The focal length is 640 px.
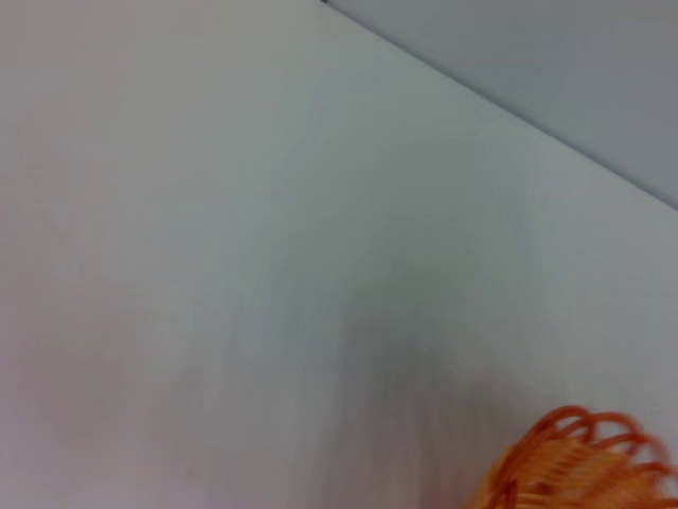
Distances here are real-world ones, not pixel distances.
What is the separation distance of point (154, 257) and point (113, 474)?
0.073 m

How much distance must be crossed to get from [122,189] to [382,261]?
115mm

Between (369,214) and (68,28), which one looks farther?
(369,214)

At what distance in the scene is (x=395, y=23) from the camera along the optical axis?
1.091ft

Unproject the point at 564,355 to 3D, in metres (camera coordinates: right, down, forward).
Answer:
(0.119, 0.050, 0.334)

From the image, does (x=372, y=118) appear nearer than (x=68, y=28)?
No

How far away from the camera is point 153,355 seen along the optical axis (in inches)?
8.61

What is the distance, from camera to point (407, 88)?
1.094ft

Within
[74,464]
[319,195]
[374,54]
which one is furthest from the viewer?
[374,54]

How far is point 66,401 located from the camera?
200mm

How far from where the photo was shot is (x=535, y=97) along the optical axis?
370 mm

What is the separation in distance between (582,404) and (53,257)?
0.258m

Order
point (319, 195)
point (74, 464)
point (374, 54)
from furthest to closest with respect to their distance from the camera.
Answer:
point (374, 54) > point (319, 195) > point (74, 464)

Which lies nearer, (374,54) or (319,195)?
(319,195)

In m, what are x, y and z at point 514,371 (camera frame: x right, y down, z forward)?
(0.087, 0.055, 0.311)

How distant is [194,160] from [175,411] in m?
0.096

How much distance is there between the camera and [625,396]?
1.152 ft

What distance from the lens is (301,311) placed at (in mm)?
256

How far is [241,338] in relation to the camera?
23.8 cm

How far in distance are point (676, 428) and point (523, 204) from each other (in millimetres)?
155

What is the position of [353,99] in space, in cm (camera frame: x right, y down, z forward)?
(1.0, -7.6, 30.9)

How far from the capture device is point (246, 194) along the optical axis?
25.9 cm

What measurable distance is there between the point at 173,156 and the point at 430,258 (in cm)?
12.7
